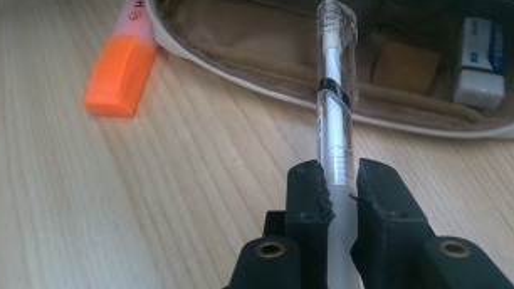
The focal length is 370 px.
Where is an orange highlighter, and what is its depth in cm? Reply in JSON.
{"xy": [123, 73], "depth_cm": 18.2}
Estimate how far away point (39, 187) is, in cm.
17.0
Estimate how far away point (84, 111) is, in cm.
18.8
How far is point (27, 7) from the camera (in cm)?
22.9
